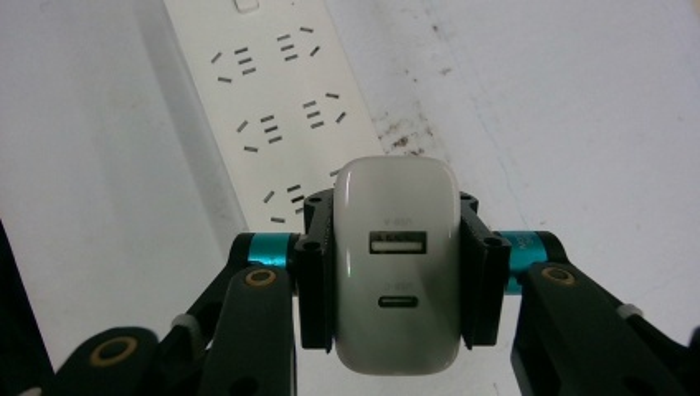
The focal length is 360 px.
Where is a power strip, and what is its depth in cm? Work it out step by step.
Pixel: (289, 121)
Edges: (209, 124), (350, 71)
Apparent size = √((350 - 209)² + (124 - 71)²) = 151 px
Physical size ≈ 8.5 cm
Distance = focal length · physical size / apparent size = 360 · 8.5 / 151 = 20.3 cm
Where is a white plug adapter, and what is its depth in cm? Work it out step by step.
Pixel: (397, 192)
Edges: (395, 157), (398, 373)
Apparent size = √((398 - 395)² + (373 - 157)²) = 216 px
Physical size ≈ 5.2 cm
Distance = focal length · physical size / apparent size = 360 · 5.2 / 216 = 8.7 cm
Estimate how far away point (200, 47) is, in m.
0.20
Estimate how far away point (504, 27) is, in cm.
25.6
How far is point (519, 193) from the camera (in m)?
0.24
